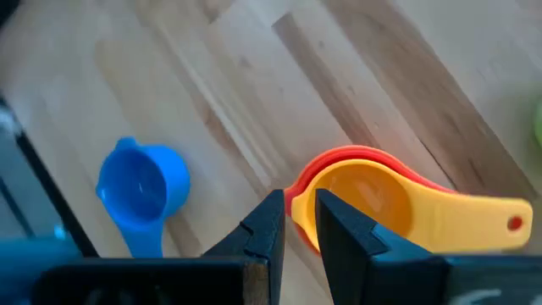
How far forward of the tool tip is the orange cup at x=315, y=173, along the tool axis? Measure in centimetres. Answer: Roughly 7 centimetres.
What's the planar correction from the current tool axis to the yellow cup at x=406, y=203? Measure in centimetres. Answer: The alignment correction needed for the yellow cup at x=406, y=203 in the tool frame is 7 centimetres to the right and 3 centimetres down.
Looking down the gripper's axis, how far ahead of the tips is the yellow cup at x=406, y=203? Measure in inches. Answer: About 2 inches along the axis.
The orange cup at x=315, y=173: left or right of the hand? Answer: Right, I think.
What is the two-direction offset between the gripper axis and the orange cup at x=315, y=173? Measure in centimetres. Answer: It's 2 centimetres to the right and 2 centimetres down.
